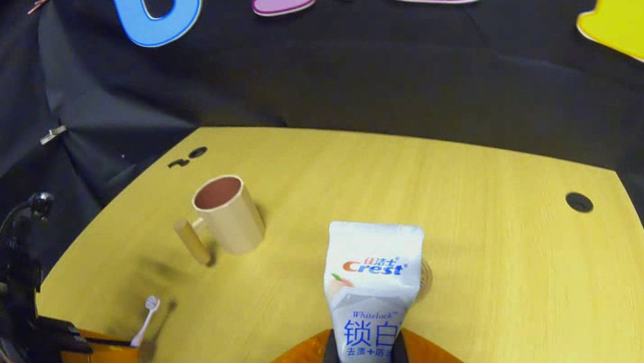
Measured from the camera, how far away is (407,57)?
43.4 cm

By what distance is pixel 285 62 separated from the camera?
529mm

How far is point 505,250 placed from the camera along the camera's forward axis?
321 millimetres

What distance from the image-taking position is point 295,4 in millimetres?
403

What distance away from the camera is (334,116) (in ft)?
2.026

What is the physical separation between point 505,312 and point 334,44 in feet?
1.721

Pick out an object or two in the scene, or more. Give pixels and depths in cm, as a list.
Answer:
- white toothpaste tube [372,290]: 10.5 cm

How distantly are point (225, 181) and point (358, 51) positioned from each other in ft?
1.068

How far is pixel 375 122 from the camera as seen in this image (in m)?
0.592

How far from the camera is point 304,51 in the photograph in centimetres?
49.1

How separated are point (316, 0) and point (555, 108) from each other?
45.6 centimetres

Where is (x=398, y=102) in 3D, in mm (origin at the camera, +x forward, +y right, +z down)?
(524, 141, -174)

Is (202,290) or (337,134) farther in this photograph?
(337,134)

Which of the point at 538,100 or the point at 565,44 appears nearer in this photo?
the point at 565,44

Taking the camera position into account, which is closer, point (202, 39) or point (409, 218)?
point (409, 218)

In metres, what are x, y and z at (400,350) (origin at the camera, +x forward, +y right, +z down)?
(0.103, 0.032, 0.083)

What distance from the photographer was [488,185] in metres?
0.433

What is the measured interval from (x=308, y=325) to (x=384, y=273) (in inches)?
9.55
